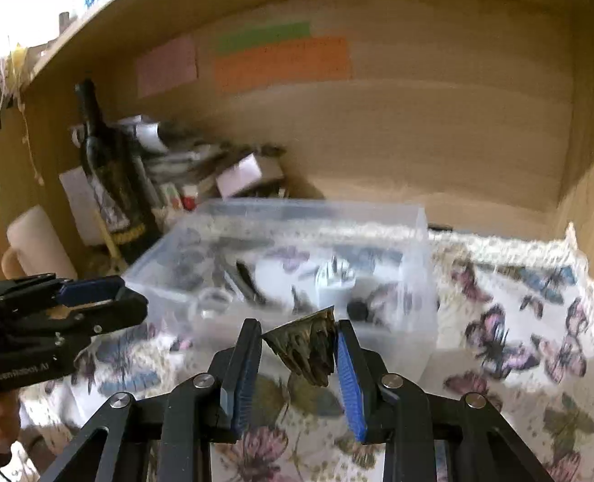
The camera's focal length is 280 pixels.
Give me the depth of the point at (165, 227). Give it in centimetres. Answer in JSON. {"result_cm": 40.0}
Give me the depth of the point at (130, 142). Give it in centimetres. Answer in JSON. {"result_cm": 32.8}
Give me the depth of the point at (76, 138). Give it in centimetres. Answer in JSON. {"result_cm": 34.8}
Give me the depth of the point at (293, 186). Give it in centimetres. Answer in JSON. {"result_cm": 43.2}
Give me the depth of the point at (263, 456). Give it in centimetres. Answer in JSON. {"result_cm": 14.9}
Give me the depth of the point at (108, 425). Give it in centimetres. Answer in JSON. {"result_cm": 4.7}
